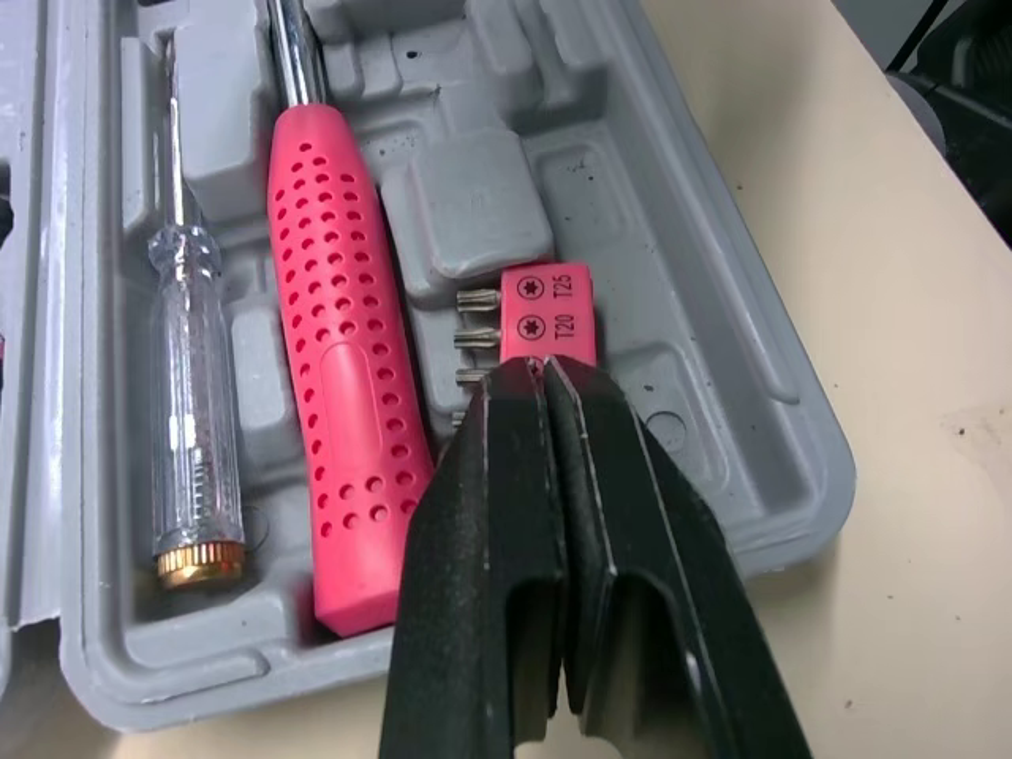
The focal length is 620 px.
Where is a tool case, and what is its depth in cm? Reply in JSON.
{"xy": [566, 109], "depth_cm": 13.7}
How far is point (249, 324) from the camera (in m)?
0.121
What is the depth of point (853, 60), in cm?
14.6
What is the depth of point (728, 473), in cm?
10.6
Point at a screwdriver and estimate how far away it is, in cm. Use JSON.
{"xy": [345, 340], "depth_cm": 10.8}
